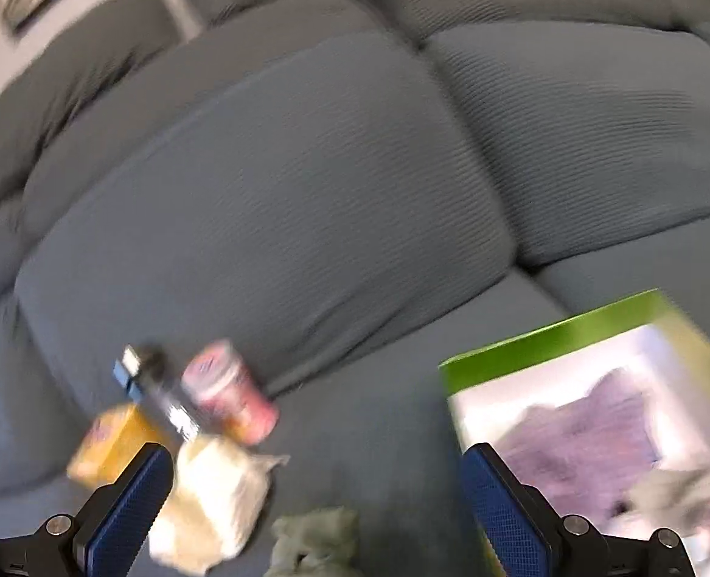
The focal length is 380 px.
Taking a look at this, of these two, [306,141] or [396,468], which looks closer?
[396,468]

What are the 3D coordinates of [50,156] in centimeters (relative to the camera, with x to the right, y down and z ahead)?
(-51.5, -25.7, 47.1)

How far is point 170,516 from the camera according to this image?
261 mm

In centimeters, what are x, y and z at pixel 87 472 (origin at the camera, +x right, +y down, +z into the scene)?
(-27.0, 17.9, 27.7)

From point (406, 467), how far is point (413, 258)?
0.21 meters

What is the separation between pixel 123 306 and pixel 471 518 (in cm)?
42.7

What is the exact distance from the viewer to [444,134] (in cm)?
39.0

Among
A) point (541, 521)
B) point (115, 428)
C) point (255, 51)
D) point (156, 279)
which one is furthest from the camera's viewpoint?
point (255, 51)

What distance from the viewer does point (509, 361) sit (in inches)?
10.24

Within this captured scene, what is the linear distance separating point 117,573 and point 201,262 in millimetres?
355

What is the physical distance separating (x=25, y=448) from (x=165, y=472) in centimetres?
63.6

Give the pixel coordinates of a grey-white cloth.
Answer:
(698, 503)

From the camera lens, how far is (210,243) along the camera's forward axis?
14.83 inches

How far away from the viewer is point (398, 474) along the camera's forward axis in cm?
27.9

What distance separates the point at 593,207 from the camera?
15.83 inches

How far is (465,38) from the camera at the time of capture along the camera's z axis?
394 millimetres

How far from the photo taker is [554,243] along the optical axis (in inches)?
16.76

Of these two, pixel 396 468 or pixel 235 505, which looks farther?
pixel 396 468
